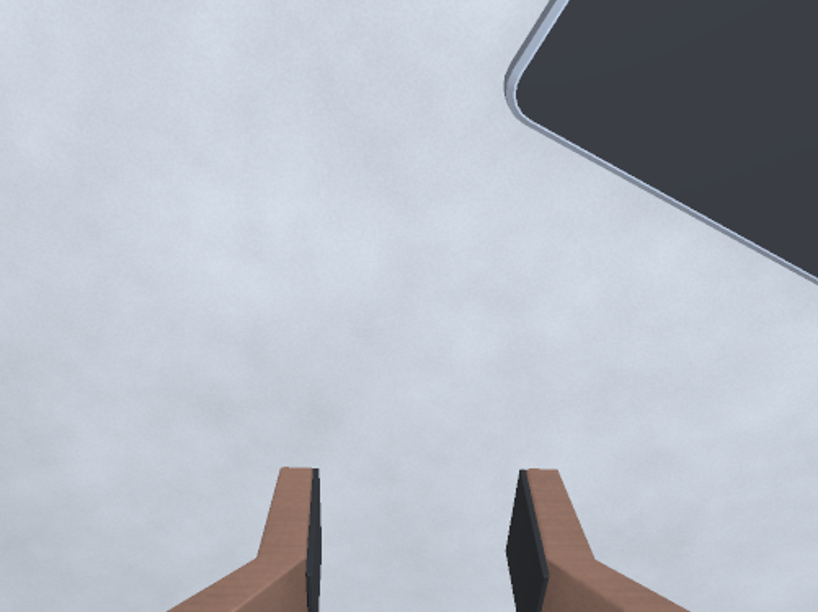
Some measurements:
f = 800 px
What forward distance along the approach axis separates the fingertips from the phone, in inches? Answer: 3.6
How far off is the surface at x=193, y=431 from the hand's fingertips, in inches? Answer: 5.4
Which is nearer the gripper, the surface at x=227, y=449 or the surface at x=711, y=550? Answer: surface at x=227, y=449
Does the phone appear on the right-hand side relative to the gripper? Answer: Yes
